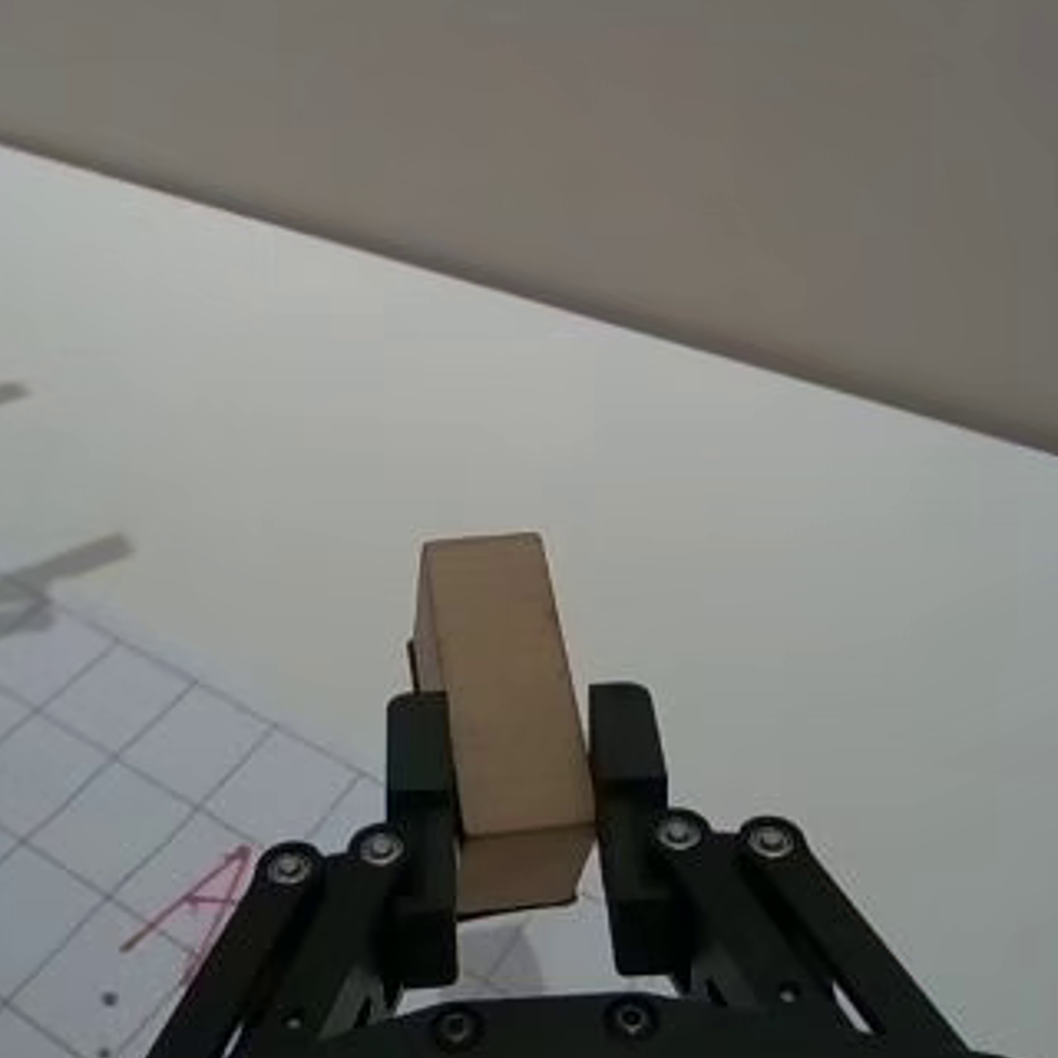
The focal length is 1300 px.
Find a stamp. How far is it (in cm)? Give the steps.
Location: (500, 725)
Endpoints: (463, 539), (541, 905)
Apparent size = √((541 − 463)² + (905 − 539)²) = 374 px
Physical size ≈ 4.9 cm
Distance = focal length × physical size ÷ apparent size = 1300 × 4.9 ÷ 374 = 17.0 cm
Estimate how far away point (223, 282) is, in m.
0.46
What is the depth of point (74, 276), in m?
0.46
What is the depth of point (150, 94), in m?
0.51
